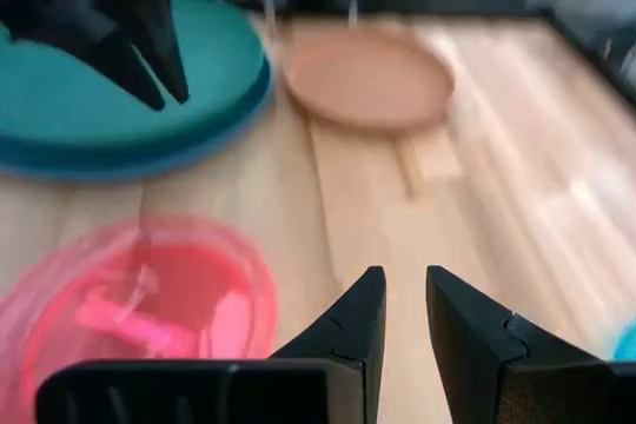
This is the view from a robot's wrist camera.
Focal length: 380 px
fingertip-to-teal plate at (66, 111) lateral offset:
Left 28.3 centimeters.
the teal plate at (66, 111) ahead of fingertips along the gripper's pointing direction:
24.7 centimeters.
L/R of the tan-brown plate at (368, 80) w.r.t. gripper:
Left.
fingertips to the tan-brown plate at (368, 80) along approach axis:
35.8 centimeters.
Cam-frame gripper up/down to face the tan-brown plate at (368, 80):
Up.
